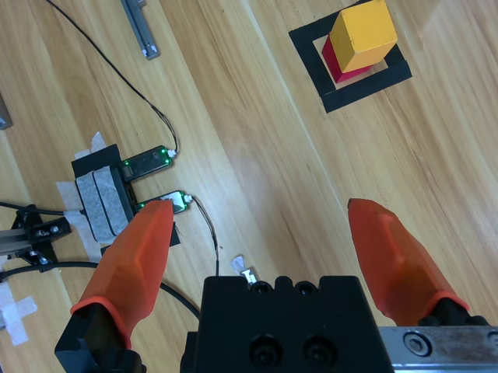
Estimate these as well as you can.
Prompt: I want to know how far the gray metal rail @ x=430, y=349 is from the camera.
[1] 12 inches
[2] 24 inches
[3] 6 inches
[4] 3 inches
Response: 4

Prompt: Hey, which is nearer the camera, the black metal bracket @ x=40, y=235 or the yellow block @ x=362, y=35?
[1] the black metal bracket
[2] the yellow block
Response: 2

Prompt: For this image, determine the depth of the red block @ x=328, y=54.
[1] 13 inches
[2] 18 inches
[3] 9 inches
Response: 1

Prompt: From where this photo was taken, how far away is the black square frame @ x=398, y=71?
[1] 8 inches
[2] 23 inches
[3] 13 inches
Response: 3

